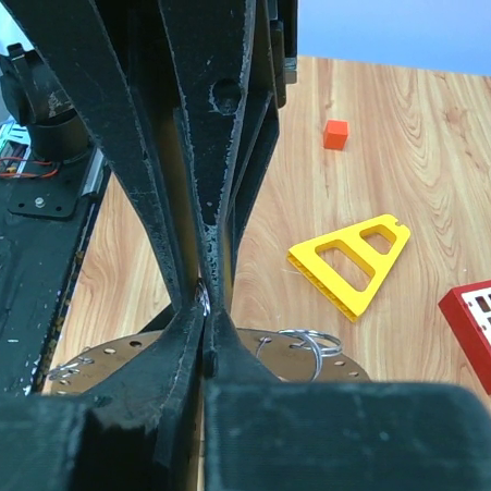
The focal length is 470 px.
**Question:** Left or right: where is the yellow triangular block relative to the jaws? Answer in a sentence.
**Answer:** In this image, the yellow triangular block sits on the gripper's right.

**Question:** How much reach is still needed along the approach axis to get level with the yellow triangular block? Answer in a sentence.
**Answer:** The forward distance from the fingertips along the gripper's pointing direction to the yellow triangular block is 17.6 centimetres.

